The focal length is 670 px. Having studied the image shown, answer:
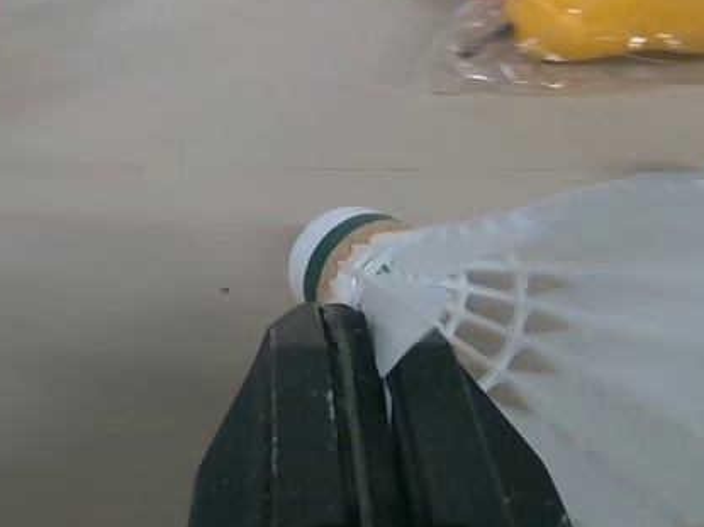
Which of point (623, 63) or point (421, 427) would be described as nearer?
point (421, 427)

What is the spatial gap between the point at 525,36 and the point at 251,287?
0.106 metres

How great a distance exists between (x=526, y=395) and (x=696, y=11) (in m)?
0.124

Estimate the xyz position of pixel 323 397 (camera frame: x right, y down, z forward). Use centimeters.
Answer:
(-0.3, 1.4, 6.7)

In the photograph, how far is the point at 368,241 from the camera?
124 mm

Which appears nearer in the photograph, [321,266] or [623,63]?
[321,266]

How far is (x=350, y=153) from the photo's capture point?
18.6 cm

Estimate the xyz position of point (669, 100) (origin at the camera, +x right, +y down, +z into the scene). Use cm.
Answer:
(8.9, -4.6, 19.6)

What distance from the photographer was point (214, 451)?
65 millimetres

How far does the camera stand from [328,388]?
6.9cm

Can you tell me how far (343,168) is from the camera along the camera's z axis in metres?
0.181

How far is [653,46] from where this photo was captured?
0.599 feet

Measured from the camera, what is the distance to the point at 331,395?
2.67 inches

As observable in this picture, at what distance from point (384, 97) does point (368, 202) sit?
52mm

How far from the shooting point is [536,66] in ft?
0.641

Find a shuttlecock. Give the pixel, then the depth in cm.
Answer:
(553, 312), 11.1 cm
